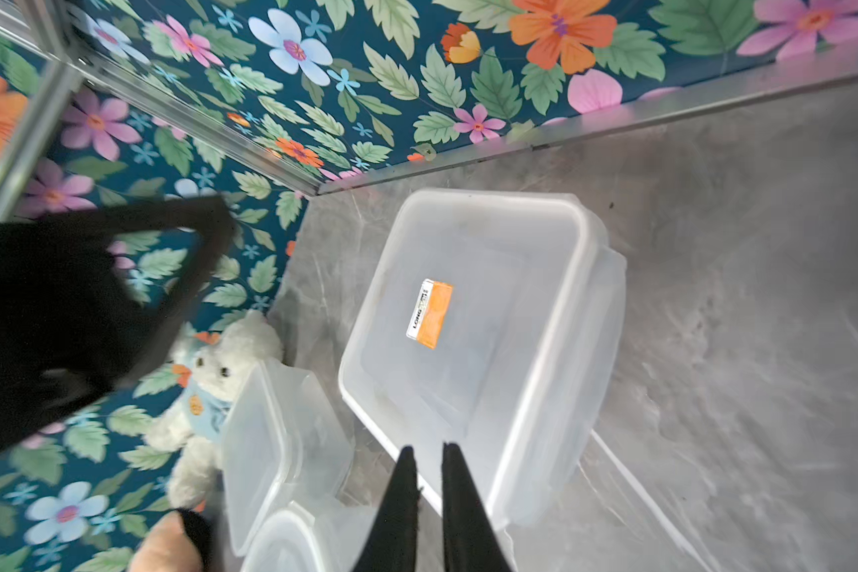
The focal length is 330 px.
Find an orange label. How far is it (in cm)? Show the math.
Pixel: (430, 313)
Opposite edges: (420, 342), (439, 282)
Apparent size = √((439 − 420)² + (342 − 282)²) = 63 px
Actual size ≈ 4.1 cm
Depth = focal length × actual size / apparent size = 330 × 4.1 / 63 = 21.5 cm
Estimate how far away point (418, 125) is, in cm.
40.8
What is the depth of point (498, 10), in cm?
24.6
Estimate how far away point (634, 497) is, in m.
0.186
